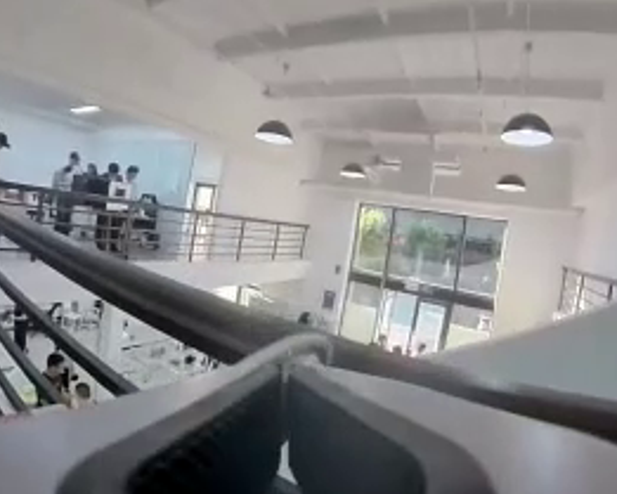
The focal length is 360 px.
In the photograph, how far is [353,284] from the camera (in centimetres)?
663.3

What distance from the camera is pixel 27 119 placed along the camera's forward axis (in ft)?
14.251

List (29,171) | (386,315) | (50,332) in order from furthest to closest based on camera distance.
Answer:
(386,315) > (29,171) > (50,332)

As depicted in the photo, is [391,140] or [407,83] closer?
[407,83]

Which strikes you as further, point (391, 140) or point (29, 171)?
point (391, 140)

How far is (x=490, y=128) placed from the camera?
5.499m

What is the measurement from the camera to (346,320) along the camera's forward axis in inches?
262.24

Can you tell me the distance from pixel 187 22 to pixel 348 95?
2736mm

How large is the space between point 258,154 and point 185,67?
1.911m

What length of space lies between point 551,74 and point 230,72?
484.8 cm

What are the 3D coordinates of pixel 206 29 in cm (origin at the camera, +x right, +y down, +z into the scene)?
(-150.1, -320.1, 452.9)

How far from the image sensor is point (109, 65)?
13.403ft

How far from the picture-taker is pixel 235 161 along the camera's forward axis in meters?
5.698

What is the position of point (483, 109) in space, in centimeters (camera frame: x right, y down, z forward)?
(277.7, -208.1, 502.0)

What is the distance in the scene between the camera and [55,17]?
3293 millimetres

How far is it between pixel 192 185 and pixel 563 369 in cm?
545.3

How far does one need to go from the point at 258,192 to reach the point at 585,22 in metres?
5.150

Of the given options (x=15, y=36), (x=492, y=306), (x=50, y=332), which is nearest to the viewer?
(x=50, y=332)

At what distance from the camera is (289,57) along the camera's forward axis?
491.7cm

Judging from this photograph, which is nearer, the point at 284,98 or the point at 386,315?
the point at 284,98

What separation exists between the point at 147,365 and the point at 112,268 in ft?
17.529

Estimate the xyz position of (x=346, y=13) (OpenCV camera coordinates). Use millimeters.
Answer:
(500, -2864, 3802)

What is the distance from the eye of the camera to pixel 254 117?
5755 millimetres
